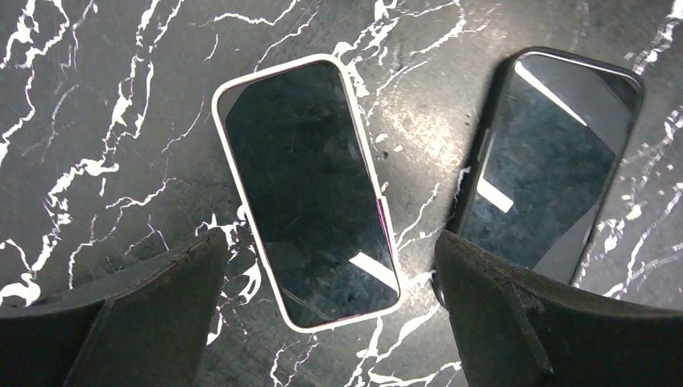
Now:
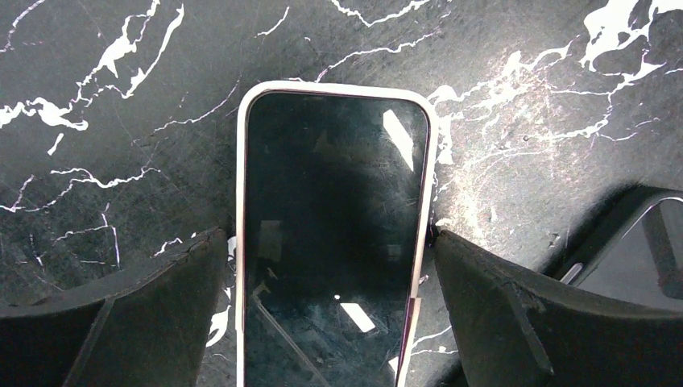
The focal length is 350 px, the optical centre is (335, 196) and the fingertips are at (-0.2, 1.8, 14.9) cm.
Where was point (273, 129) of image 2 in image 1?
[238, 115]
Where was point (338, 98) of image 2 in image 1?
[272, 77]
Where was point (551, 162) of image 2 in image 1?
[438, 64]
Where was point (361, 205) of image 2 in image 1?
[316, 146]
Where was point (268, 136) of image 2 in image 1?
[237, 121]
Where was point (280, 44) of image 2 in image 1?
[221, 60]
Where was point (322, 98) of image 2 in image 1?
[261, 81]
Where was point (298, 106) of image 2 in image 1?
[247, 92]
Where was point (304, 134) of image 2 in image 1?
[259, 110]
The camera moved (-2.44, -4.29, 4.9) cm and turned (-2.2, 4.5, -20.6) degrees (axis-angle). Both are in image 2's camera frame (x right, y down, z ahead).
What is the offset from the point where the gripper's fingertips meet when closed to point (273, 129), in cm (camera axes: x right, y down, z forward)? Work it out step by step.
In image 1: (238, 115)
Lens distortion: small
Without the rotation = (238, 115) rotated by (2.2, -4.5, 20.6) degrees = (246, 64)
Shift in y = 64 - 129 = -65 px
Pixels from centre = 64 - 196 = -132 px
Depth = (focal length · move down - pixels from centre · move ahead) / shift = (350 · (-4.29) - (-132) · 4.9) / (-65) = (-1501.5 - (-646.8)) / (-65) = -854.7 / (-65) = 13.1 cm
Right of the camera = (x - centre x) · depth / focal length = (273 - 335) · 13.1 / 350 = -2.3 cm
Down from the camera = (y - centre y) · depth / focal length = (129 - 196) · 13.1 / 350 = -2.5 cm
Offset = (right, down, depth) - fingertips = (-2.3, -2.5, 13.1) - (-0.2, 1.8, 14.9) = (-2.1, -4.3, -1.8) cm
Is that point where the fingertips would close? no
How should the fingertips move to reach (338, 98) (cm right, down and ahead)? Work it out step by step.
In image 1: (272, 77)
Lens distortion: small
Without the rotation = (272, 77) rotated by (2.2, -4.5, 20.6) degrees = (293, 40)
Shift in y = 40 - 98 = -58 px
Pixels from centre = 40 - 196 = -156 px
Depth = (focal length · move down - pixels from centre · move ahead) / shift = (350 · (-4.29) - (-156) · 4.9) / (-58) = (-1501.5 - (-764.4)) / (-58) = -737.1 / (-58) = 12.7 cm
Right of the camera = (x - centre x) · depth / focal length = (338 - 335) · 12.7 / 350 = 0.1 cm
Down from the camera = (y - centre y) · depth / focal length = (98 - 196) · 12.7 / 350 = -3.6 cm
Offset = (right, down, depth) - fingertips = (0.1, -3.6, 12.7) - (-0.2, 1.8, 14.9) = (0.3, -5.4, -2.2) cm
Is that point where the fingertips would close? no
